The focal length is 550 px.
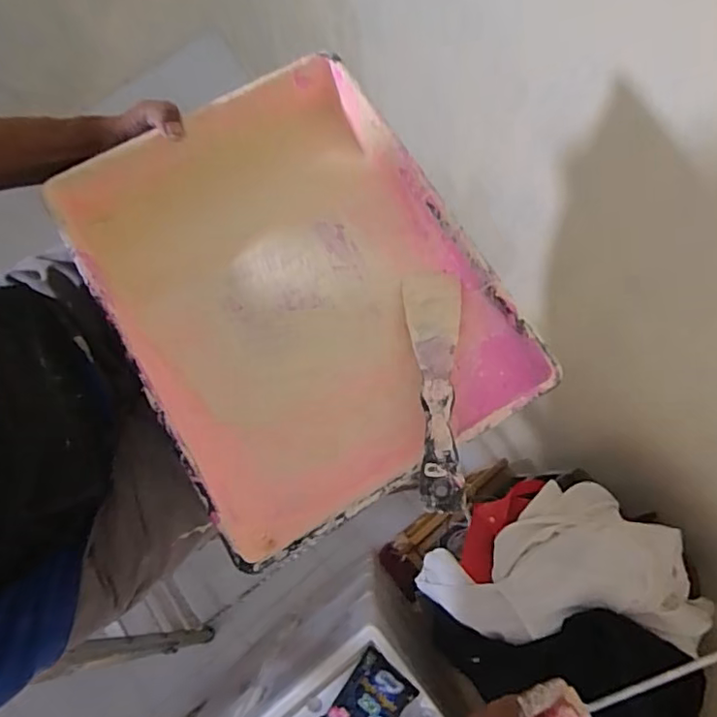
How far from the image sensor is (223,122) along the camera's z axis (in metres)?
0.513

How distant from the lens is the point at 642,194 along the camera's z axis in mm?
798

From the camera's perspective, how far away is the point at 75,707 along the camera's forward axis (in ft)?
6.303

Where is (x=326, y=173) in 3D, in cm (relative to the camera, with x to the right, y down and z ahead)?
(-3.2, -18.3, 54.2)

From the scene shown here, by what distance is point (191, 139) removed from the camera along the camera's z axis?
1.698 feet

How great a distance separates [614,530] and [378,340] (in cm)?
64.1

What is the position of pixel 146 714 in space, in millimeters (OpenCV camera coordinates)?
(-742, 1247, 1920)

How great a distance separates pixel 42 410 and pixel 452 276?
346 mm

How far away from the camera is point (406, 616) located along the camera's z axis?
1804mm

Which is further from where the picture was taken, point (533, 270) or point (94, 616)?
point (533, 270)

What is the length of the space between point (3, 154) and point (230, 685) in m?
2.026

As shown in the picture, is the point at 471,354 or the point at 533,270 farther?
the point at 533,270

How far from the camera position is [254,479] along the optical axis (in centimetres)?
41.8

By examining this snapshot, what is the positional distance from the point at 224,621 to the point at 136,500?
6.566 ft

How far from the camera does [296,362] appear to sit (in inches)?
17.92

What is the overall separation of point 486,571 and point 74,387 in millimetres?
765

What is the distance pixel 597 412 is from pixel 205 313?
0.948 metres

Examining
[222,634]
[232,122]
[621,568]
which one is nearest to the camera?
[232,122]

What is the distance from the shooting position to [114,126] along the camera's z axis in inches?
18.67

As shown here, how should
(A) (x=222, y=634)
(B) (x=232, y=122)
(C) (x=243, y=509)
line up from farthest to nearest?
1. (A) (x=222, y=634)
2. (B) (x=232, y=122)
3. (C) (x=243, y=509)

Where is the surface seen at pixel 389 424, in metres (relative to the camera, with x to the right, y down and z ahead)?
(0.025, 0.053, 0.439)

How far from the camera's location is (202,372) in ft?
1.452

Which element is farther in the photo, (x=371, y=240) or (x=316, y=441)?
(x=371, y=240)
